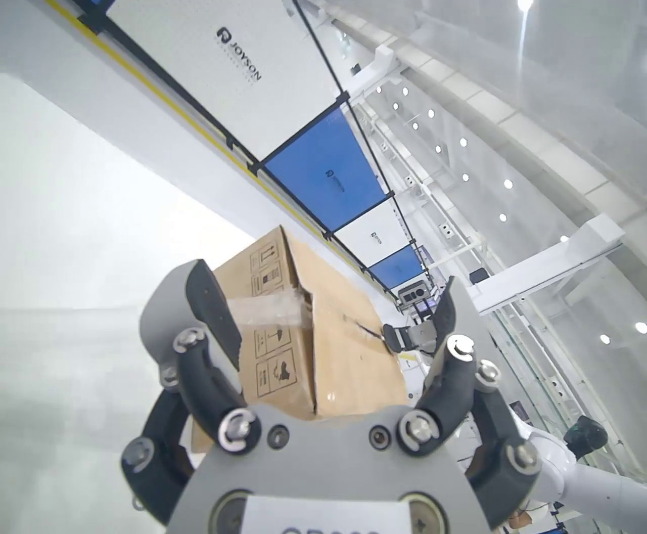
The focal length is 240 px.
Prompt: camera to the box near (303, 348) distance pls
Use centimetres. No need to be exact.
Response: 24 centimetres.

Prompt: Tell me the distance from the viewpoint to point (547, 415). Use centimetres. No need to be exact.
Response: It's roughly 519 centimetres from the lens.

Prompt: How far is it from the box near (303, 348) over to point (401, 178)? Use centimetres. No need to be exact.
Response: Estimated: 733 centimetres.

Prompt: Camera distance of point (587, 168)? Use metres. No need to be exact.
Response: Approximately 3.89 metres.

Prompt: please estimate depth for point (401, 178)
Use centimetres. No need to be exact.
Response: 677 centimetres from the camera.

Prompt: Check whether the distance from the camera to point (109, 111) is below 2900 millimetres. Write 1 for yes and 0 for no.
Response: 1

